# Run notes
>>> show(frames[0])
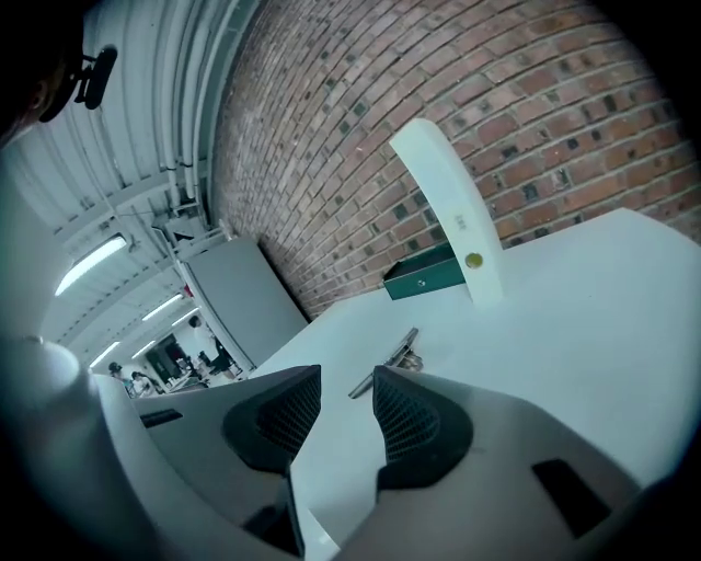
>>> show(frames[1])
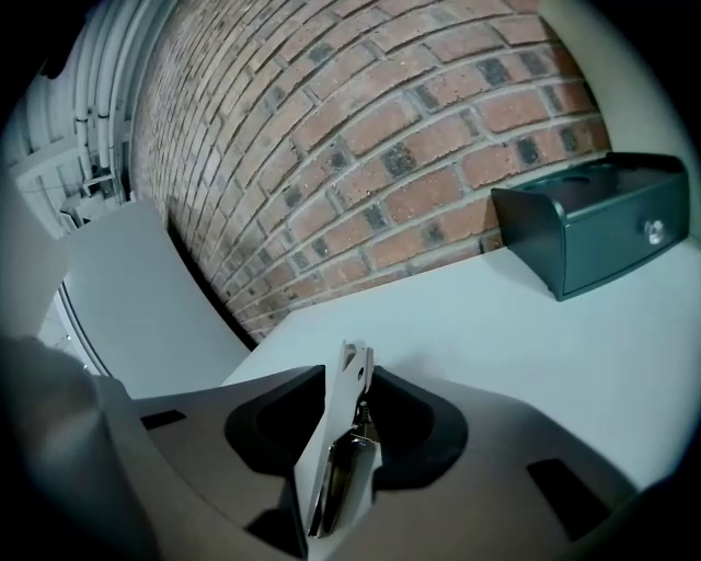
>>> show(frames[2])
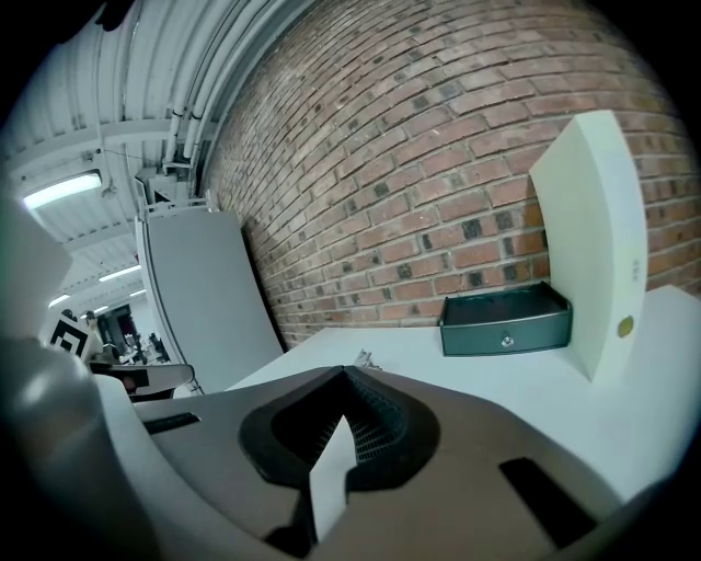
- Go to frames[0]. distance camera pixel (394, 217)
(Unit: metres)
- Maybe 0.53 m.
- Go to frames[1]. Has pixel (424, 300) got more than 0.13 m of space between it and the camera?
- Yes.
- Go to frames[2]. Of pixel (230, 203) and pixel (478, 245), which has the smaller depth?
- Pixel (478, 245), I think.
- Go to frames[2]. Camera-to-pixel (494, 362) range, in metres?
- The camera is 0.22 m from pixel (494, 362).
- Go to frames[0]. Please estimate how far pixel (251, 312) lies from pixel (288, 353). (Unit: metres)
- My estimate is 0.55 m.
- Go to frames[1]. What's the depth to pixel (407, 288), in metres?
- I'd estimate 0.25 m.
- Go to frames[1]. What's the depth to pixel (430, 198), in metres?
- Roughly 0.21 m from the viewpoint.
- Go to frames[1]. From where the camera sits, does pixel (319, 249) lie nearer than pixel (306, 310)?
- Yes.
